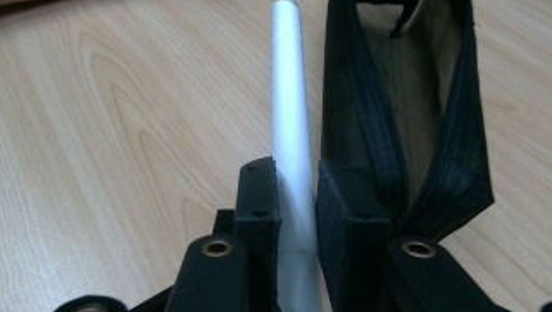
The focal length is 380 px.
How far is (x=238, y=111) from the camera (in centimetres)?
25.1

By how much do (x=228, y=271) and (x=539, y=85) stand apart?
306 millimetres

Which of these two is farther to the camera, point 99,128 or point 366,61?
point 99,128

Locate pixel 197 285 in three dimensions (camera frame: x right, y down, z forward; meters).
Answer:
(-0.013, 0.022, 0.062)

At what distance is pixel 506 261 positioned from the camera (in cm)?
20.0

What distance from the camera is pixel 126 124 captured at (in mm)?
238

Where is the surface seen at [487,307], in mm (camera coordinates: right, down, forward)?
(32, 23, 58)

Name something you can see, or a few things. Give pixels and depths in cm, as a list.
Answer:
- pen [292, 97]: 15.1 cm
- pouch [420, 80]: 27.5 cm

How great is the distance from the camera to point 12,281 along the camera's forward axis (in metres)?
0.175

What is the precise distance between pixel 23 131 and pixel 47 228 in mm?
76

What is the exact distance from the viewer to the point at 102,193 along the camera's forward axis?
207 mm

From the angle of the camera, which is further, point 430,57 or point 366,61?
point 430,57

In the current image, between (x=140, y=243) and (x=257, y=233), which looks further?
(x=140, y=243)

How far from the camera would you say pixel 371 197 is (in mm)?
83

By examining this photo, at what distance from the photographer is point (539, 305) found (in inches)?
7.35

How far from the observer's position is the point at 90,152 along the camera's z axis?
22.4 centimetres

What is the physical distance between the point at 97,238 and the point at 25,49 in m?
0.177
